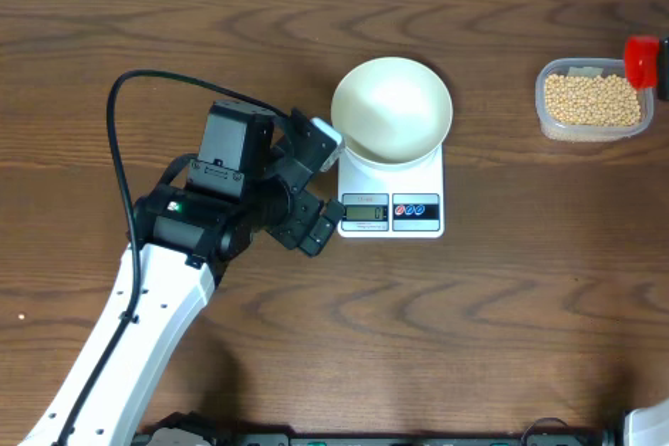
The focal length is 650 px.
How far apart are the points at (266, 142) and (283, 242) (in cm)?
13.8
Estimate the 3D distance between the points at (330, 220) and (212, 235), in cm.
20.3
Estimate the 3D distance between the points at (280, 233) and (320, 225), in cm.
4.2
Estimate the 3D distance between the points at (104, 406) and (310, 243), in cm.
30.2
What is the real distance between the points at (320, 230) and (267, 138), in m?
0.142
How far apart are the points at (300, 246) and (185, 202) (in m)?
0.202
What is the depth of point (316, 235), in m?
0.685
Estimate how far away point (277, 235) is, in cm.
68.1
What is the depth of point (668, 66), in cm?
64.3
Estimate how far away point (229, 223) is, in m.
0.520
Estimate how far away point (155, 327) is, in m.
0.460
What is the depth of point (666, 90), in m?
0.650
